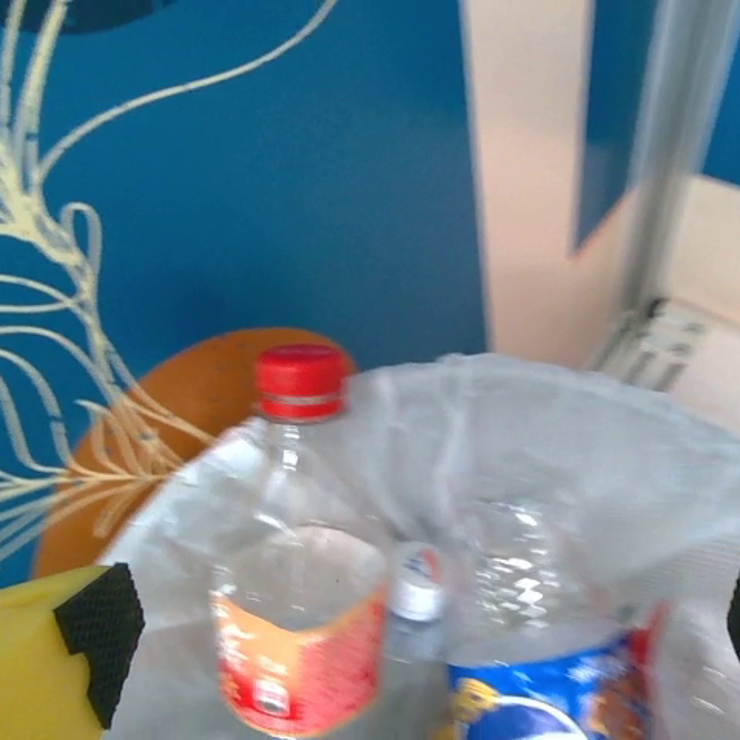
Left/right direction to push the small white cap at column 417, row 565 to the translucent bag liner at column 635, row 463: right.
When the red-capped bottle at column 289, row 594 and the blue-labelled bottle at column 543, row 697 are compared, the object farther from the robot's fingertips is the blue-labelled bottle.
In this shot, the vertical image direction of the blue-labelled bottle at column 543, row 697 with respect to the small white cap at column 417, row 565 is down.
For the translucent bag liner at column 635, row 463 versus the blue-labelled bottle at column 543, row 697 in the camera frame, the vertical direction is up.
